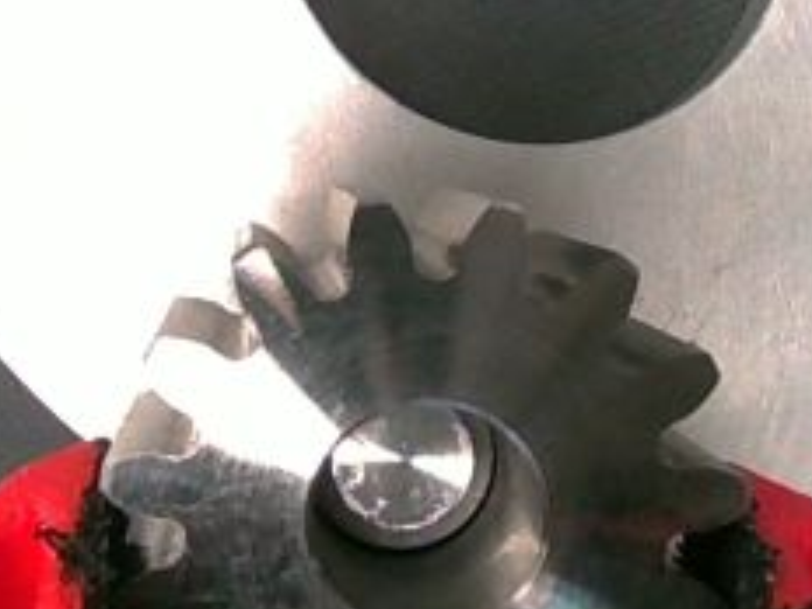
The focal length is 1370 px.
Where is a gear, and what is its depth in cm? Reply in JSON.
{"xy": [404, 474], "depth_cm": 8.7}
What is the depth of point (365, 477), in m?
0.087
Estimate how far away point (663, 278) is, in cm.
12.9
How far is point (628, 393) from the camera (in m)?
0.086
